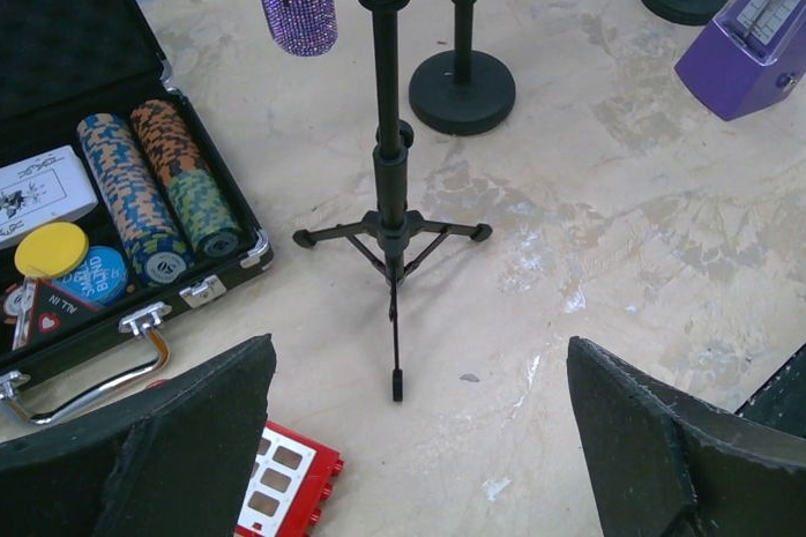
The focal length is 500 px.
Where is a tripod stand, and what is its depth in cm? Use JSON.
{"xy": [394, 224], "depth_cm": 32.1}
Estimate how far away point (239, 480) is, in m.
0.12
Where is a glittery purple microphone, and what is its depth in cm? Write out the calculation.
Location: (301, 43)
Endpoints: (267, 19), (335, 19)
Apparent span = 335 - 267 = 68 px
Actual span ≈ 3.6 cm
Depth = focal length × actual span / apparent span = 500 × 3.6 / 68 = 26.5 cm
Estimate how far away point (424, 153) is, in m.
0.48
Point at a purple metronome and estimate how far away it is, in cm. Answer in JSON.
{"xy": [744, 64], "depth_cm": 48.9}
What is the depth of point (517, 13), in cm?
59.6
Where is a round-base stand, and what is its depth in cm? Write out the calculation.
Location: (465, 109)
Endpoints: (409, 93), (515, 93)
Apparent span = 515 - 409 = 106 px
Actual span ≈ 10.9 cm
Depth = focal length × actual span / apparent span = 500 × 10.9 / 106 = 51.4 cm
